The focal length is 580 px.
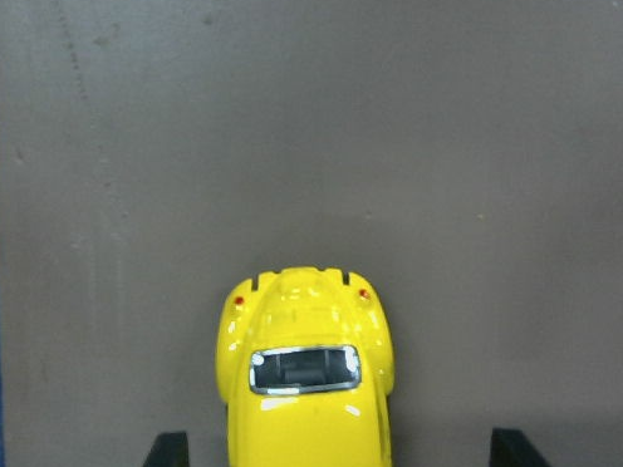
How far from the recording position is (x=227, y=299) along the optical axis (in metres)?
0.159

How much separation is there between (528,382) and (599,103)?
0.082 meters

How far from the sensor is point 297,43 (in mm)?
161

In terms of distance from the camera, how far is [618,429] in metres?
0.173

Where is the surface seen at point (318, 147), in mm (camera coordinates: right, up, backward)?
(2, 24, -164)

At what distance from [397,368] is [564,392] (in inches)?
1.95

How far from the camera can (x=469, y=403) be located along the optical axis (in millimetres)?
172

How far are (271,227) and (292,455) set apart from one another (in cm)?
6.2

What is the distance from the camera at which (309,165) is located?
0.165 m

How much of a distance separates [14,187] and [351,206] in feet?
0.319

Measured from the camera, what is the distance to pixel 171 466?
13.4 centimetres

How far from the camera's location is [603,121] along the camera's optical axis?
0.163 meters

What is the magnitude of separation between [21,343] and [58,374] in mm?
14

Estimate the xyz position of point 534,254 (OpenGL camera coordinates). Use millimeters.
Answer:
(64, -6, -167)

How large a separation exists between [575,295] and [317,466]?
8.9 cm

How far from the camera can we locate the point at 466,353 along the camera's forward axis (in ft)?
0.561

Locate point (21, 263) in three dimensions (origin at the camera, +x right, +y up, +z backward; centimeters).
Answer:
(-8.5, -0.9, -16.8)

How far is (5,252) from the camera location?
16.8 centimetres
